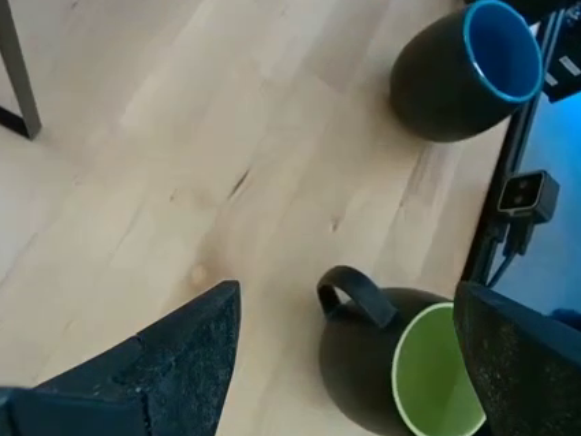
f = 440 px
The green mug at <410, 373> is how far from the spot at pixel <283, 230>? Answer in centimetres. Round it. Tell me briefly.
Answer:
About 15cm apart.
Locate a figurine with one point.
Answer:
The camera can't see the figurine from here.
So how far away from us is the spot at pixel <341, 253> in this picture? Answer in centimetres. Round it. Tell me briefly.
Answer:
About 38cm.
